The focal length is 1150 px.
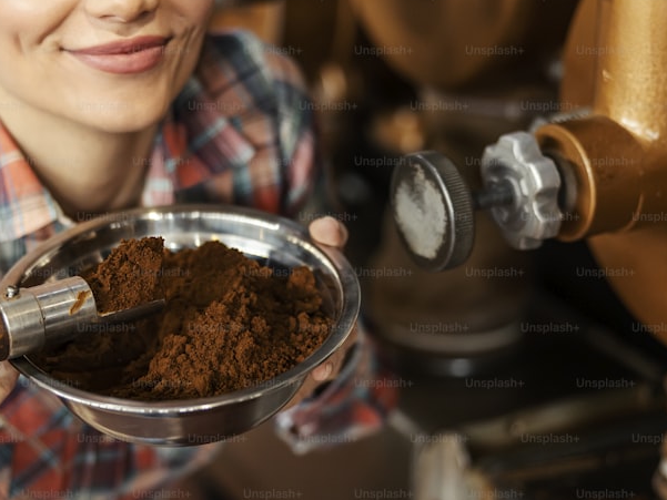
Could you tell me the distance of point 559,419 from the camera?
4.35 feet

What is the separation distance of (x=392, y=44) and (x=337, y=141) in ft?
1.18

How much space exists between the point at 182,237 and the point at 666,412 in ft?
2.24

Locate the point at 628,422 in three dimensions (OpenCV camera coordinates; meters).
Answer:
(0.33, 0.19, 1.30)

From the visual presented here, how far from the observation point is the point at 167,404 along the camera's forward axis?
0.69 m

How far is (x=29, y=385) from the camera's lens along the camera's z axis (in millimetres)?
1061

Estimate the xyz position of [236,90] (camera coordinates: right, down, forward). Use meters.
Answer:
(-0.10, -0.16, 1.18)

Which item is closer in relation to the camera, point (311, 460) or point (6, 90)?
point (6, 90)

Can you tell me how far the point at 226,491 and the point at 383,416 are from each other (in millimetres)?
696

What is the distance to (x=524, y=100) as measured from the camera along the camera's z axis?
138 centimetres

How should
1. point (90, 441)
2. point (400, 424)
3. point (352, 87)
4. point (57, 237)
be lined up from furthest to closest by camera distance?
point (352, 87) → point (400, 424) → point (90, 441) → point (57, 237)

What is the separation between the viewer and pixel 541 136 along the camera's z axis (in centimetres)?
93

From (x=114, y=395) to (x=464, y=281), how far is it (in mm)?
755

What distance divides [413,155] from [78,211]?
1.11 ft

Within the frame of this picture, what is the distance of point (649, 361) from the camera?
1.47 meters

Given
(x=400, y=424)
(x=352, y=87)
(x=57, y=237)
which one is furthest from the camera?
(x=352, y=87)

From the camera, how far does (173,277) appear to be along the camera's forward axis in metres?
0.83

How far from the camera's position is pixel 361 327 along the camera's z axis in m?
1.11

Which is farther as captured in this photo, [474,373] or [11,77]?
[474,373]

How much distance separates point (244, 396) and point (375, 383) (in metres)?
0.55

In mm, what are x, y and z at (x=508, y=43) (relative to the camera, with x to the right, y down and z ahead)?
(193, -227, 1276)

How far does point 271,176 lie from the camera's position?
1.19 meters

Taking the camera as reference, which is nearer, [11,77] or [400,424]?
[11,77]
